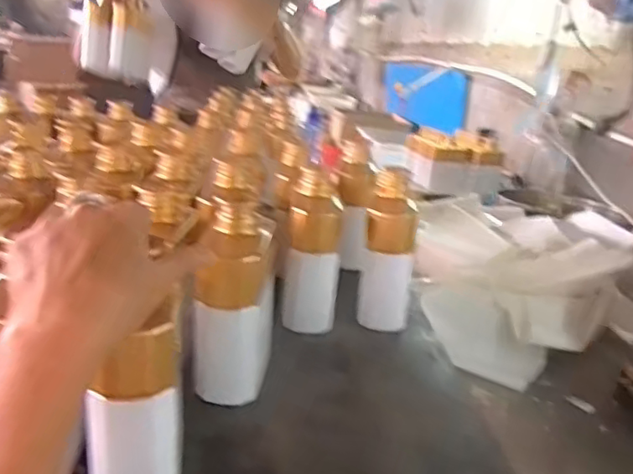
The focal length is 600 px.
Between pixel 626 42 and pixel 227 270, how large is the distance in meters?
1.280

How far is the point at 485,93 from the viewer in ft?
7.439

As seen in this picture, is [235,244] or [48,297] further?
[235,244]

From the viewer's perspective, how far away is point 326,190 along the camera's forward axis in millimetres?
627

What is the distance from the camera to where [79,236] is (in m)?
0.312

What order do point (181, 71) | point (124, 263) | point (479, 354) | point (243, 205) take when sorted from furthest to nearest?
point (181, 71), point (479, 354), point (243, 205), point (124, 263)

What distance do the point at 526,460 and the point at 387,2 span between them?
2.240 metres

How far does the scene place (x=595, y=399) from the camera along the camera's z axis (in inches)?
38.56

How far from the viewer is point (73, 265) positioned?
30.2cm

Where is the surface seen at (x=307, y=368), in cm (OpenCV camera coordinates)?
(-0.9, 12.8, 57.6)

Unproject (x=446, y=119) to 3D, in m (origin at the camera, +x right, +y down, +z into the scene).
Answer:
(0.507, -0.458, 2.356)

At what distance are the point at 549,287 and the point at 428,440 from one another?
1.909 feet

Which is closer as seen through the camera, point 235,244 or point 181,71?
point 235,244

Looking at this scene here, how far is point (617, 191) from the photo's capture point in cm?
144.5

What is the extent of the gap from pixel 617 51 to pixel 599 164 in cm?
26.2

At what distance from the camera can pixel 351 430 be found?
1.623 feet

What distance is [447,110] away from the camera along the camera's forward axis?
2.345m

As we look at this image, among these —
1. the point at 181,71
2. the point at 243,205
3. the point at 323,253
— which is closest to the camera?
the point at 243,205

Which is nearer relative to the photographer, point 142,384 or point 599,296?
point 142,384

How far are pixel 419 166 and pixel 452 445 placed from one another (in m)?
1.370

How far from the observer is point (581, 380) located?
1002mm

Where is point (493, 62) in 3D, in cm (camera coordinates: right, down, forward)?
(65.2, -64.3, 223.3)

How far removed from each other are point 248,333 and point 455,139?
137.2 centimetres
